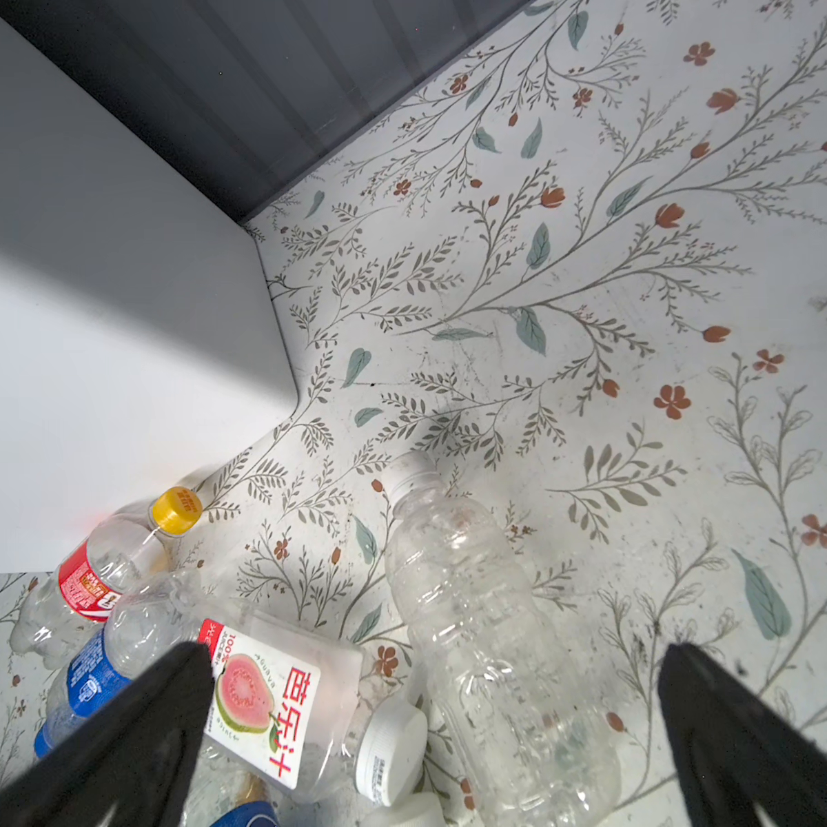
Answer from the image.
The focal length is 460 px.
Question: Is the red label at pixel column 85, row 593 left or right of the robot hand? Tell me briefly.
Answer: Left for the red label at pixel column 85, row 593.

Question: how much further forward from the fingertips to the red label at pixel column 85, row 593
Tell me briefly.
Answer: Estimated 0.170 meters.

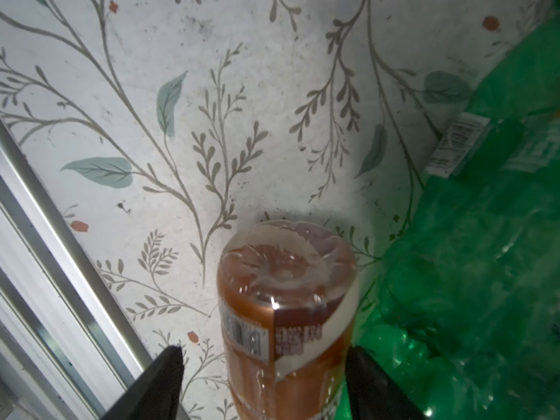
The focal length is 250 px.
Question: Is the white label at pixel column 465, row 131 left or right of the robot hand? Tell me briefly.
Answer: Right for the white label at pixel column 465, row 131.

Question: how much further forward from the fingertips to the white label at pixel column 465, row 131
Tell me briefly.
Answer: Estimated 0.060 meters.

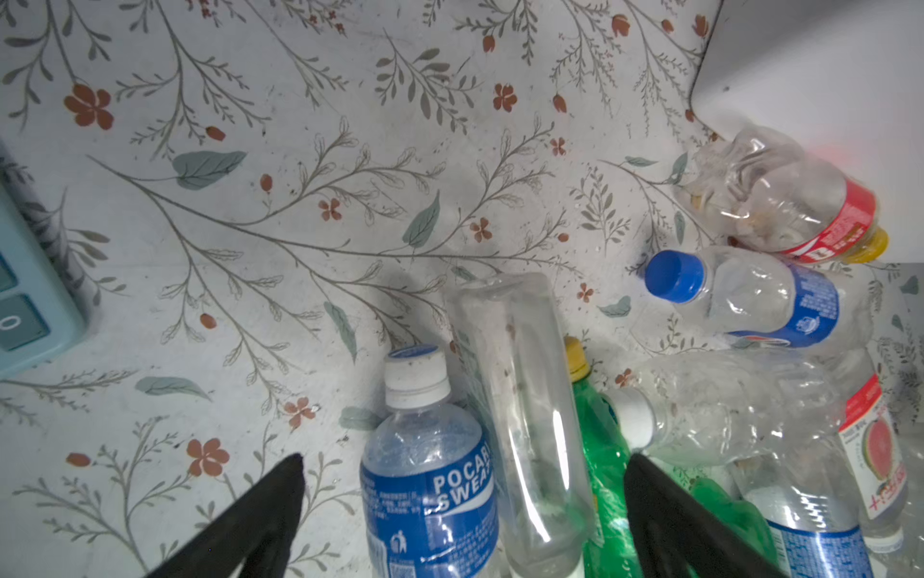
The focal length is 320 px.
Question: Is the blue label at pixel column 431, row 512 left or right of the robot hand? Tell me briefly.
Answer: Left for the blue label at pixel column 431, row 512.

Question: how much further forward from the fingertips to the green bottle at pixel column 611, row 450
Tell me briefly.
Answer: Estimated 0.050 meters.

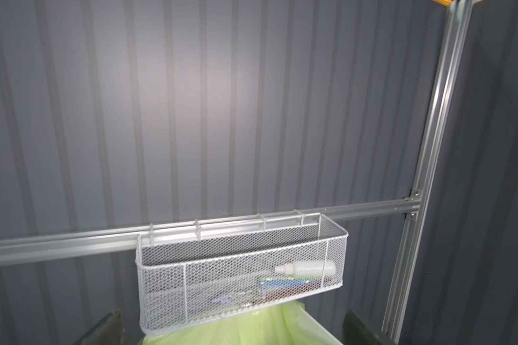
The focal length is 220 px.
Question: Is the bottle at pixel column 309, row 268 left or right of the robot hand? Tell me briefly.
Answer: Right for the bottle at pixel column 309, row 268.

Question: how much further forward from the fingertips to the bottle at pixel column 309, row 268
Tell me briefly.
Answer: Estimated 0.281 meters.

